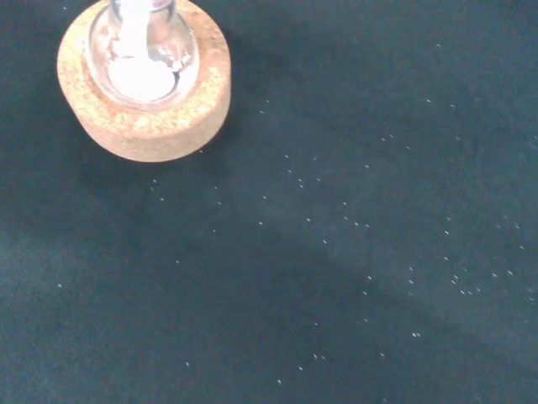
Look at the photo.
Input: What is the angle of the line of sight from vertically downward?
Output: 19 deg
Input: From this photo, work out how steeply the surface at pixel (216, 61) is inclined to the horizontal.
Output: 3 deg
